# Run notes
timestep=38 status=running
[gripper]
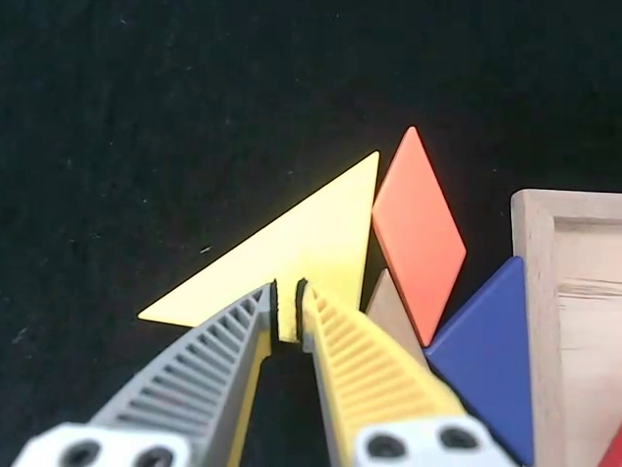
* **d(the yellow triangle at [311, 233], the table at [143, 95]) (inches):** 3.1
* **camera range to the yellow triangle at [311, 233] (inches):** 5.8
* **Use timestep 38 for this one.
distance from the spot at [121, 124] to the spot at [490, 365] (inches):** 5.8
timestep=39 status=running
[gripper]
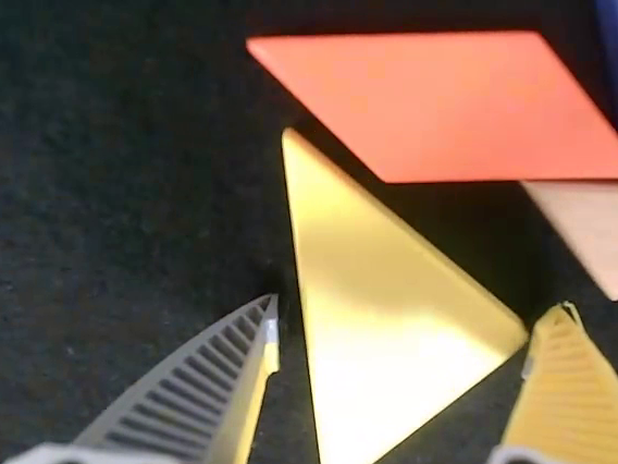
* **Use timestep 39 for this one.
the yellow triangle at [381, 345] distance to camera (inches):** 4.5
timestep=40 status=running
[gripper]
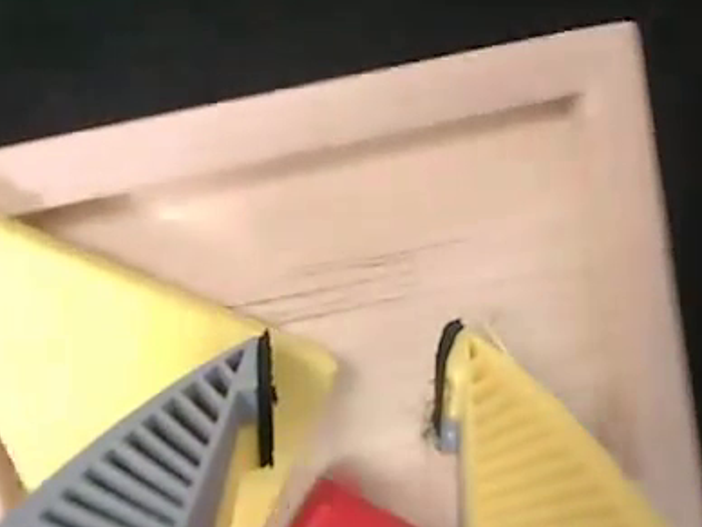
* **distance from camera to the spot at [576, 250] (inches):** 5.2
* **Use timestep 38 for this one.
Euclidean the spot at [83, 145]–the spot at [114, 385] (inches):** 3.2
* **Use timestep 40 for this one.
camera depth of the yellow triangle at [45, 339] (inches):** 4.6
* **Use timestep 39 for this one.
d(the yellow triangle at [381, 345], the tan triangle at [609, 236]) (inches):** 2.1
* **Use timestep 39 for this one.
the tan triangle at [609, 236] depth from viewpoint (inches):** 4.0
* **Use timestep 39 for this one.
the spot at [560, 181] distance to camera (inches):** 3.8
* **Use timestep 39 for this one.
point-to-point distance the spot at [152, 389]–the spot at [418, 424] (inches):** 2.8
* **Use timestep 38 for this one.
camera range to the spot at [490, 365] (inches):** 5.7
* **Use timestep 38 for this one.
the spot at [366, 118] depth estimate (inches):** 6.4
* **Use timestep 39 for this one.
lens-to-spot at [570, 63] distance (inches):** 3.6
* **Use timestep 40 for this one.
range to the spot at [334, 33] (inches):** 4.8
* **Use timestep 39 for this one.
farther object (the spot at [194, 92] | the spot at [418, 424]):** spot at [418, 424]
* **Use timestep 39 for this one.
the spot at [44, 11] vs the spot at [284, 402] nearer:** spot at [44, 11]
